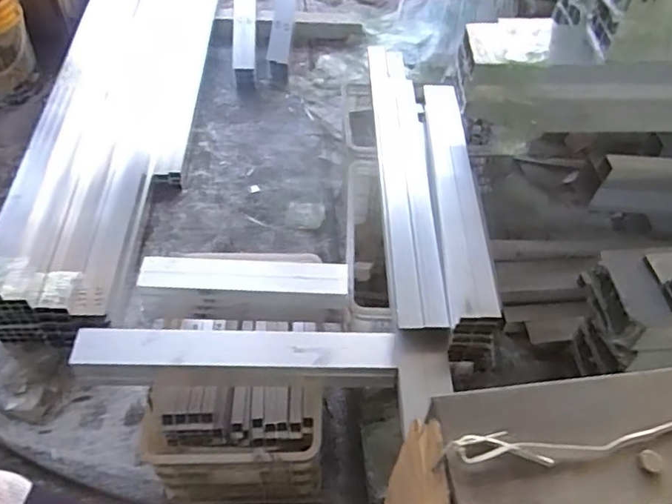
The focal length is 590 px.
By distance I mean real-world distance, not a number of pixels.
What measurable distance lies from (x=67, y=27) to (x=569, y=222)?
182.3 centimetres

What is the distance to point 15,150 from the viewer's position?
192.0 centimetres

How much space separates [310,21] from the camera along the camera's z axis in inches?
93.99

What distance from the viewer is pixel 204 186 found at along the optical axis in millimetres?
1892

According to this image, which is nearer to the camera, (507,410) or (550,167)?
(507,410)

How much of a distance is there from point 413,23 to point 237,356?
174.5 centimetres

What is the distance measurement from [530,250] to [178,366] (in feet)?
2.99

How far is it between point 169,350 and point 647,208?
116.9 cm

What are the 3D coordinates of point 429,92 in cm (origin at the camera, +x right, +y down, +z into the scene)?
(26.0, -44.5, 164.2)

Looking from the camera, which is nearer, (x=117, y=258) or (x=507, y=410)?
(x=507, y=410)

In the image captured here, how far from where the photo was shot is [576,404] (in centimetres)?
64.6

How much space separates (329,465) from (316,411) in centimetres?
22.1

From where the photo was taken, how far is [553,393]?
654 mm

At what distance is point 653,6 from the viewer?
1.13 m

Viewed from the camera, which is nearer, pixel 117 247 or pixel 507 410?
pixel 507 410

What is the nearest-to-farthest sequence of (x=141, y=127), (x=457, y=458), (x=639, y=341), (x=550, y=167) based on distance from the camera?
(x=457, y=458) < (x=639, y=341) < (x=550, y=167) < (x=141, y=127)

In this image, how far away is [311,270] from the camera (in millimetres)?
1243

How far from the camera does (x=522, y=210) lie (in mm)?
1814

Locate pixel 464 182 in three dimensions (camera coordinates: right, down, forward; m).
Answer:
(0.298, -0.160, 1.356)

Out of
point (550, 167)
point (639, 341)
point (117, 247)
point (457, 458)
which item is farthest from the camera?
point (550, 167)

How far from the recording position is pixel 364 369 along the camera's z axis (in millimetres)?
1148

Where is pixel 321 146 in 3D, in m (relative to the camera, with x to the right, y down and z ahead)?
(-0.047, -0.357, 2.014)

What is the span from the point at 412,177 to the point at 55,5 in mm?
1399
